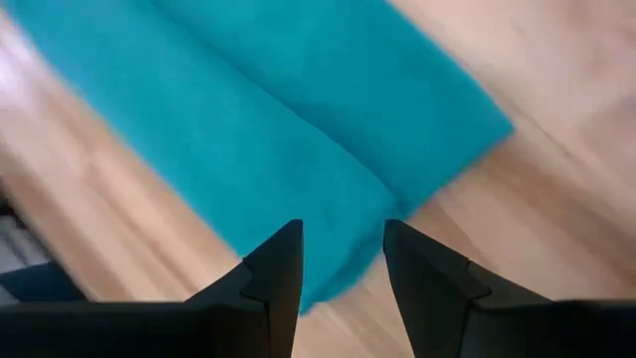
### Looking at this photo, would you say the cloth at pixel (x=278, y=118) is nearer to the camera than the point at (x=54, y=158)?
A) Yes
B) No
A) Yes

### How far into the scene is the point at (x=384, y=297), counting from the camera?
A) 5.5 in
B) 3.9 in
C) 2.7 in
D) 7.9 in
D) 7.9 in

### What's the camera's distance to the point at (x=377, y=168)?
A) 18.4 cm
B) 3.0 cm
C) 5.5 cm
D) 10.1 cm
A) 18.4 cm

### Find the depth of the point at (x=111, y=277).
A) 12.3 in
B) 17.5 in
A) 12.3 in

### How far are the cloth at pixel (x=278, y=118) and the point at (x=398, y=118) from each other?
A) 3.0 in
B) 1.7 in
A) 3.0 in

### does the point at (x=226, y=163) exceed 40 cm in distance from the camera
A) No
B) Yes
A) No

